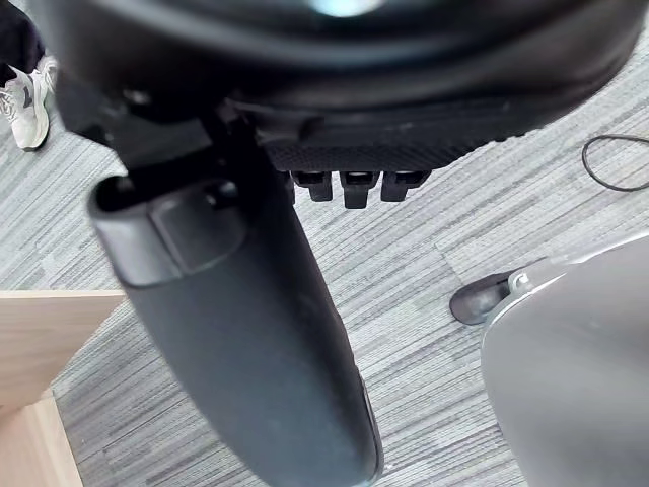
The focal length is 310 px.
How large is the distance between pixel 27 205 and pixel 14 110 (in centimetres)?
31.0

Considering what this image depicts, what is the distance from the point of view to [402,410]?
1.902 ft

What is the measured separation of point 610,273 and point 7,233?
4.767ft

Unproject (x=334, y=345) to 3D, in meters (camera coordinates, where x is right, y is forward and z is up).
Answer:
(0.001, 0.072, -0.023)

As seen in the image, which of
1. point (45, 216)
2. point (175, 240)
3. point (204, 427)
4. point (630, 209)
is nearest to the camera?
point (175, 240)

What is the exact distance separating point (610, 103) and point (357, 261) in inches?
20.49

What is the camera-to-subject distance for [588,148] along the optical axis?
20.97 inches

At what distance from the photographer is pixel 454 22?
0.137 ft

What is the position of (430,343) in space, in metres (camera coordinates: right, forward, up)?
(0.185, 0.571, -0.180)

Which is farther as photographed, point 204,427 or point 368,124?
point 204,427

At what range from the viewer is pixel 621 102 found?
0.515 meters

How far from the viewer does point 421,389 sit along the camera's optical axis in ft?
1.876

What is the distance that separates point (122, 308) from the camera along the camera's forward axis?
80.3 centimetres

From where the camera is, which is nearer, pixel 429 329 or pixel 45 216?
pixel 429 329

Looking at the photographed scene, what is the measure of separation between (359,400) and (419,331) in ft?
1.756

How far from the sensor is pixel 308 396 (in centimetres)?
6.7

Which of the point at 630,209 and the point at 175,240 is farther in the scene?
the point at 630,209

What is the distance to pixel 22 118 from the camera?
0.940 m

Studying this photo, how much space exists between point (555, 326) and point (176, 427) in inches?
32.33

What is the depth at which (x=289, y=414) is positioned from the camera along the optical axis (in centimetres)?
6.6

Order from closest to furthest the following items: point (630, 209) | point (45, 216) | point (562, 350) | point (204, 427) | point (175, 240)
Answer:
point (175, 240)
point (562, 350)
point (630, 209)
point (204, 427)
point (45, 216)

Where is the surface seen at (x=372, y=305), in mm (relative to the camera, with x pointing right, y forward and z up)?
(82, 608, -117)
